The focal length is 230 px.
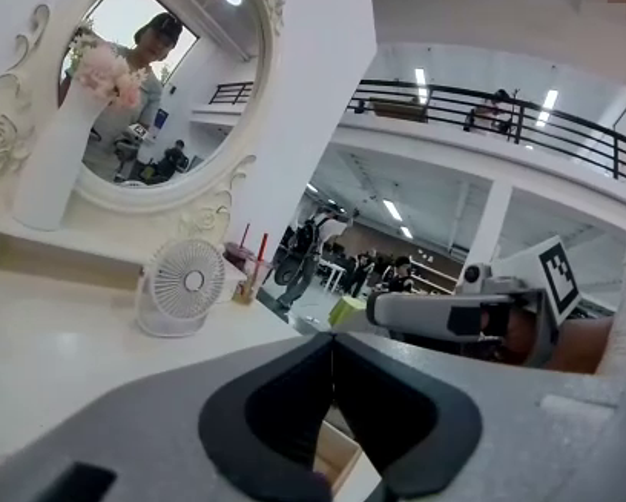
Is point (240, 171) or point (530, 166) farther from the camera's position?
point (530, 166)

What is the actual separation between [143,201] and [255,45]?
522 millimetres

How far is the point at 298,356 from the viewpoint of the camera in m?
0.09

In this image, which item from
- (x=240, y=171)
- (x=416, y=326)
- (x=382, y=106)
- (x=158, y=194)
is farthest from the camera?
(x=382, y=106)

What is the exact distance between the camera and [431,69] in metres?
2.82

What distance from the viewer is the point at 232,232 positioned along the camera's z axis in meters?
0.73

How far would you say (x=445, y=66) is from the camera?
2689 millimetres

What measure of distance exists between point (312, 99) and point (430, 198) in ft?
11.51

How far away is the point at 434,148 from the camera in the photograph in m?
2.47

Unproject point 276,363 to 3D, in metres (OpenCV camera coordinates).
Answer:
(-0.014, 0.042, 0.083)

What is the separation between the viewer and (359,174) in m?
3.92

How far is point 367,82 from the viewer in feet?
10.68

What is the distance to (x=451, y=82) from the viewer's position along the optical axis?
2.69 metres

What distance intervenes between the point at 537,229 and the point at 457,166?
2049mm

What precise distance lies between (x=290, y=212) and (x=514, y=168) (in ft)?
8.71

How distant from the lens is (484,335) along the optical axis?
14.7 cm

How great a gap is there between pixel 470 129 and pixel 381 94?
1.59m

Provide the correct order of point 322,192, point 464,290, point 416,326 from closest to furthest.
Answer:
point 416,326, point 464,290, point 322,192

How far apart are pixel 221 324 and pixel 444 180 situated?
332.3 cm

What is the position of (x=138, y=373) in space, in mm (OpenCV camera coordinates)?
(-249, 181, 280)

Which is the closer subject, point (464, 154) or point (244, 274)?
point (244, 274)

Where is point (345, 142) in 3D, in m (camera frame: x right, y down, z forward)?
(0.484, -1.637, 3.208)
